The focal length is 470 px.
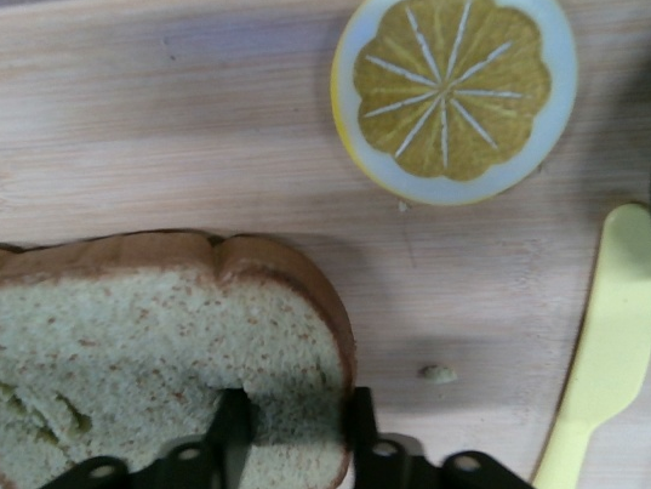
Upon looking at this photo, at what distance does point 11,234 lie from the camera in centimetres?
15.0

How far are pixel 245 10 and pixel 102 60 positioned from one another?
0.135 feet

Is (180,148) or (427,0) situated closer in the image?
(427,0)

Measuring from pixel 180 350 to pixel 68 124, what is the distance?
72 mm

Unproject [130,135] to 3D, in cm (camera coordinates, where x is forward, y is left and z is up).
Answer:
(13.1, 5.5, 3.1)

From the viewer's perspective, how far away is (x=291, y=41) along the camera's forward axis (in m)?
0.116

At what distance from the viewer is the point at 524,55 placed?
109mm

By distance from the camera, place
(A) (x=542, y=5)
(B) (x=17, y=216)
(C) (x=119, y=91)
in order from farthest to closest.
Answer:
(B) (x=17, y=216), (C) (x=119, y=91), (A) (x=542, y=5)

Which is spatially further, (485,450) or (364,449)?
(485,450)

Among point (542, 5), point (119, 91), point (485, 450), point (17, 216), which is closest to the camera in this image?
point (542, 5)

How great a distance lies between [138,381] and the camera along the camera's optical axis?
0.145 meters

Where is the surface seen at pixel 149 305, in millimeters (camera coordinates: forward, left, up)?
(132, 49, -17)

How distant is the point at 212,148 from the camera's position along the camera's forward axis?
130mm

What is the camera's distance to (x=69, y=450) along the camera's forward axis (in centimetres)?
16.2

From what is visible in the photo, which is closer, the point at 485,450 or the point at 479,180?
the point at 479,180

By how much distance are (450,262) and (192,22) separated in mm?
96

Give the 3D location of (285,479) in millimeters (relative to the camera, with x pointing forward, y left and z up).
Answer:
(163, 14, -82)

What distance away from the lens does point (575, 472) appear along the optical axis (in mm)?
172

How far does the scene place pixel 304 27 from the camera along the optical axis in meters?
0.114

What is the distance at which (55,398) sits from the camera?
150 mm

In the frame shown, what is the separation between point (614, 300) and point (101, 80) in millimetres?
158

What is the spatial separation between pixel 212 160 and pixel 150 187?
0.021 meters

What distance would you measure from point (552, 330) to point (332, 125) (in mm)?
94
